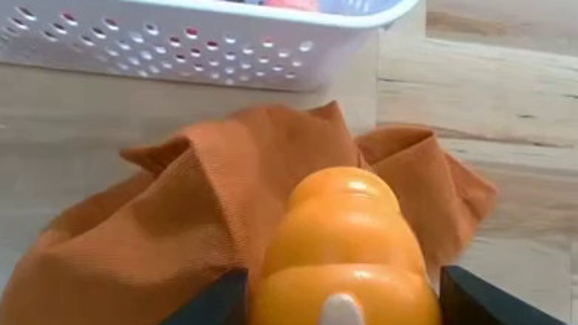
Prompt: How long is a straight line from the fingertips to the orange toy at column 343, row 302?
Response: 2.2 cm

